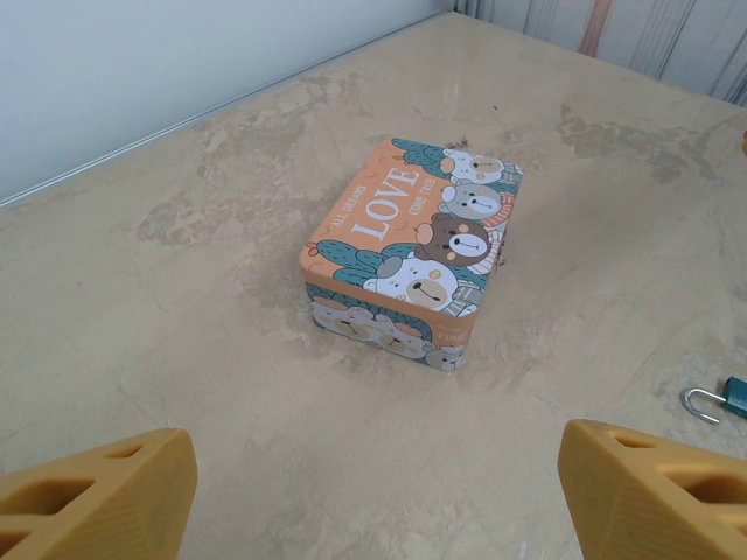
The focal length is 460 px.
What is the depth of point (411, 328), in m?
0.32
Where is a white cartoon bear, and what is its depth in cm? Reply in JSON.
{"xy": [400, 338], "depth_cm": 33.3}
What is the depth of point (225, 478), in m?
0.30
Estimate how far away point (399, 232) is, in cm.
33.7
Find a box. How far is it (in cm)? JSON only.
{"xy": [400, 259], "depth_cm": 31.9}
